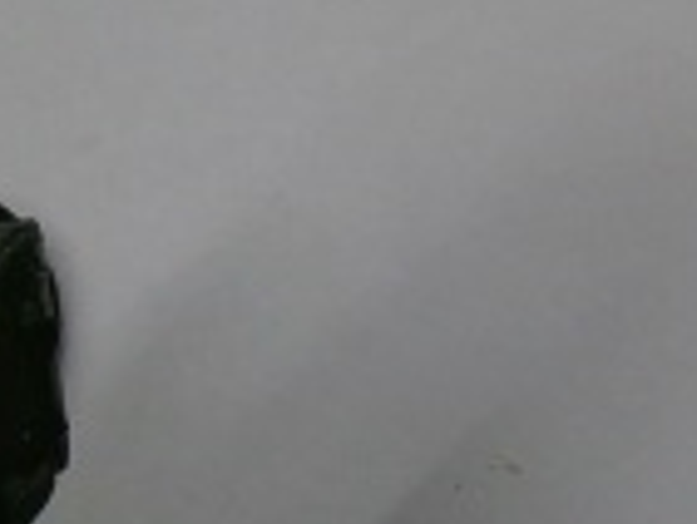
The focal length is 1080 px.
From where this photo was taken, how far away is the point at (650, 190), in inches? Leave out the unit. 5.7
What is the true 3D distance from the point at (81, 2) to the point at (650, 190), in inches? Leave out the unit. 3.7
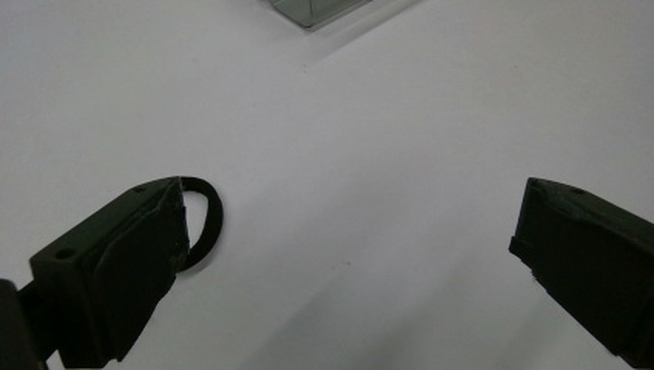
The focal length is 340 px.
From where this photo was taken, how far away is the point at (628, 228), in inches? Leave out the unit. 2.5
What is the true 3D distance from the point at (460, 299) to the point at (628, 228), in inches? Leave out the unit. 3.1
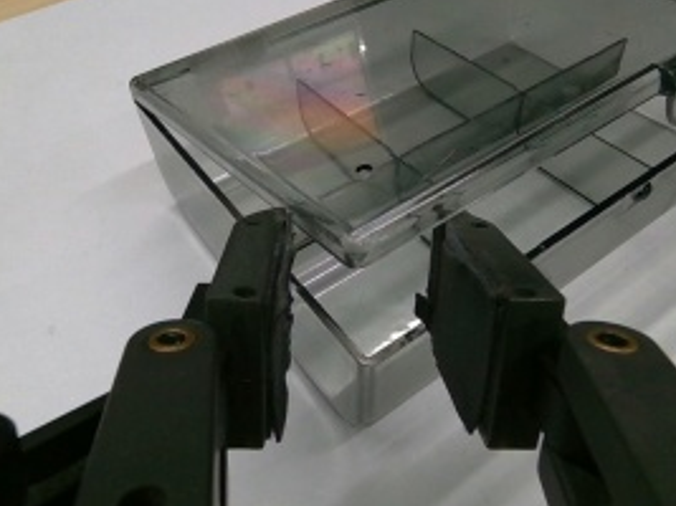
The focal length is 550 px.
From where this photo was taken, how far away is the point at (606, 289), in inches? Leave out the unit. 6.9
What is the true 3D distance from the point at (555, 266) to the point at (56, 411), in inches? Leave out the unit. 5.6
